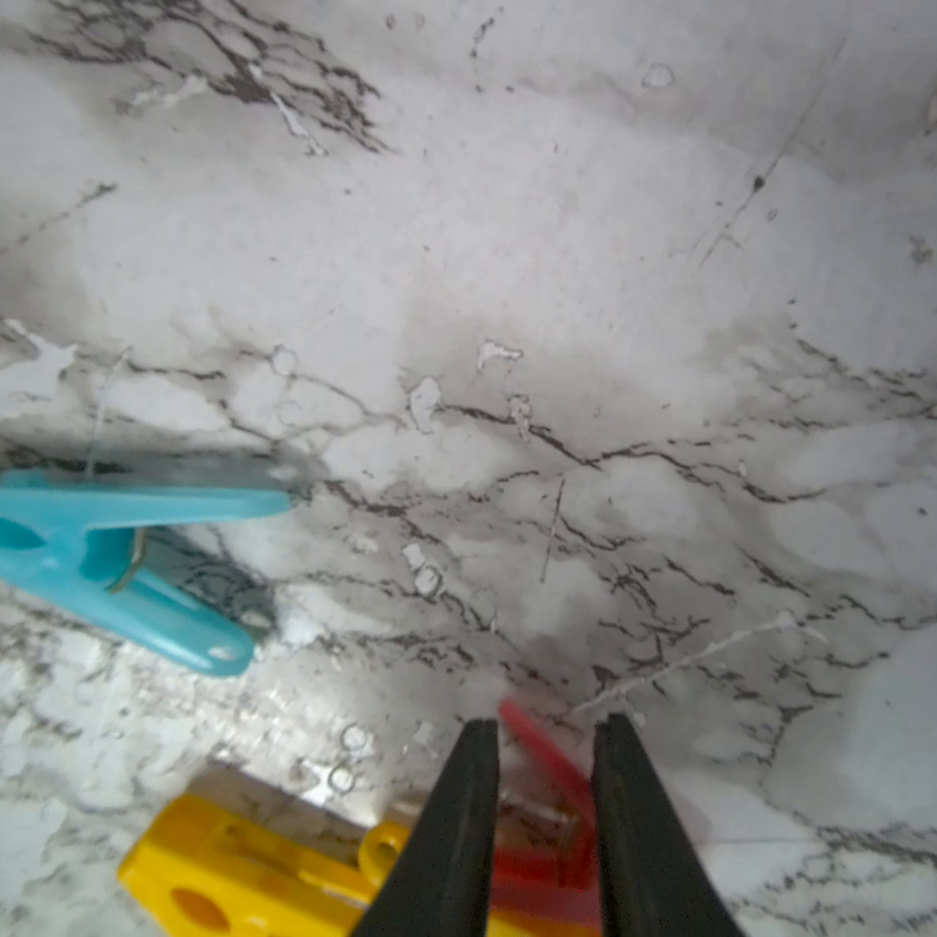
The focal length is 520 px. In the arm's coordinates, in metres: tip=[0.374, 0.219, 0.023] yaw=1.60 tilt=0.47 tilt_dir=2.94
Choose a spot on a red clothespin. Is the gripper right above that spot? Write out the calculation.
Red clothespin: at (546, 763)
Where the gripper would land: (542, 722)
Offset right in the picture ~ 0.001 m
Offset up in the picture ~ -0.007 m
Picture right, in the arm's axes = (cos(yaw), sin(yaw)) = (cos(1.60), sin(1.60)) = (-0.029, 1.000)
Picture up, in the arm's axes = (-sin(yaw), cos(yaw)) = (-1.000, -0.029)
Move = offset right * picture right + offset up * picture up = 0.001 * (-0.029, 1.000) + (-0.007) * (-1.000, -0.029) = (0.007, 0.001) m
Target = tip + move = (0.374, 0.219) + (0.007, 0.001) = (0.381, 0.220) m
Length of the move = sqrt(0.007**2 + 0.001**2) = 0.007 m
Lined up (within 0.02 m)? 0.007 < 0.02, so yes
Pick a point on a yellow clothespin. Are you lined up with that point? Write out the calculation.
Yellow clothespin: at (238, 875)
Where the gripper would land: (542, 722)
Offset right in the picture ~ -0.055 m
Offset up in the picture ~ -0.018 m
Picture right, in the arm's axes = (cos(yaw), sin(yaw)) = (cos(1.60), sin(1.60)) = (-0.029, 1.000)
Picture up, in the arm's axes = (-sin(yaw), cos(yaw)) = (-1.000, -0.029)
Move = offset right * picture right + offset up * picture up = -0.055 * (-0.029, 1.000) + (-0.018) * (-1.000, -0.029) = (0.020, -0.054) m
Target = tip + move = (0.374, 0.219) + (0.020, -0.054) = (0.394, 0.165) m
Length of the move = sqrt(0.020**2 + (-0.054)**2) = 0.058 m
Lined up (within 0.02 m)? 0.058 >= 0.02, so no
